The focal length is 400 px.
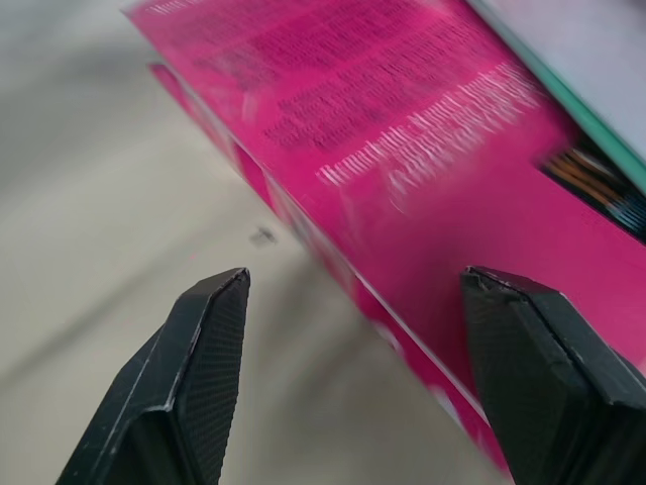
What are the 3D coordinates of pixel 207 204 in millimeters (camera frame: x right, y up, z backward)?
(-42, 15, -150)

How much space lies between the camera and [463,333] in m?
0.093

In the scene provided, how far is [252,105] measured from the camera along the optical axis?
13.4cm

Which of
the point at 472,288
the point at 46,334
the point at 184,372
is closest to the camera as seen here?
the point at 184,372

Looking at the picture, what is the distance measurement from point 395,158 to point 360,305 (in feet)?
0.150

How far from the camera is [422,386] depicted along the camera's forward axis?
0.369 feet

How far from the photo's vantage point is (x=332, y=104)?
131 millimetres

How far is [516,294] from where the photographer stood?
2.98 inches

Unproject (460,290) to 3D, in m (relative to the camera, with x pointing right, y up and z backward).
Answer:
(0.035, -0.011, -0.098)

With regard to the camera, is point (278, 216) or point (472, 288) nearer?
point (472, 288)

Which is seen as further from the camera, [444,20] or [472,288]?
[444,20]

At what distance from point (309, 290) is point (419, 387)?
4.4 cm

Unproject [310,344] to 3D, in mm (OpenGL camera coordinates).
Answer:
(-3, -30, -120)

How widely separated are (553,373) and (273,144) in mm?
96

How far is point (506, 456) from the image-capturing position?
0.074m

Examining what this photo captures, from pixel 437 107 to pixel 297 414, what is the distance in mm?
103

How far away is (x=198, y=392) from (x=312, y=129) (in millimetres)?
88

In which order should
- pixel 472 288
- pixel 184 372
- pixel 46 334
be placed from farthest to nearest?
pixel 46 334 → pixel 472 288 → pixel 184 372

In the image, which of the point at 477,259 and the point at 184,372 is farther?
the point at 477,259

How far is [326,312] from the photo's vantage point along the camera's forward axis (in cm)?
12.5

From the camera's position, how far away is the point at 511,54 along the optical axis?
0.460 feet

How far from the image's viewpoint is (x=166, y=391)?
59mm
